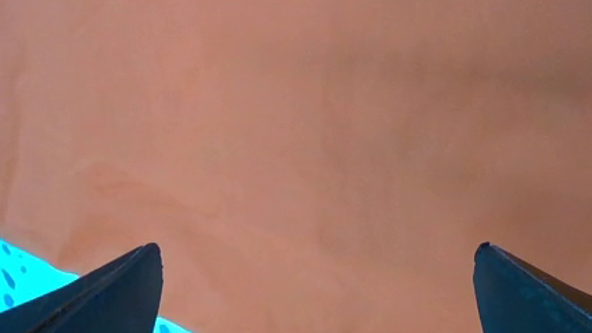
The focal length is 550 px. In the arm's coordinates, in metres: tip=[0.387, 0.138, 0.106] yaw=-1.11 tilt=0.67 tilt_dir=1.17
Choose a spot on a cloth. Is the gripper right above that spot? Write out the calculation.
Cloth: pixel (320, 70)
Going straight down, the gripper lands at: (421, 156)
Gap right in the image ≈ -0.047 m
Gap up in the image ≈ 0.032 m
Image right, in the arm's axes = (cos(yaw), sin(yaw)) = (cos(-1.11), sin(-1.11)) = (0.445, -0.896)
Image up, in the arm's axes = (-sin(yaw), cos(yaw)) = (0.896, 0.445)
Move = gap right * image right + gap up * image up = -0.047 * (0.445, -0.896) + 0.032 * (0.896, 0.445) = (0.008, 0.056) m
Goal = tip + move = (0.387, 0.138) + (0.008, 0.056) = (0.395, 0.194) m
Distance to move = sqrt(0.008^2 + 0.056^2) = 0.057 m
Lined up (within 0.02 m)? 0.057 >= 0.02, so no
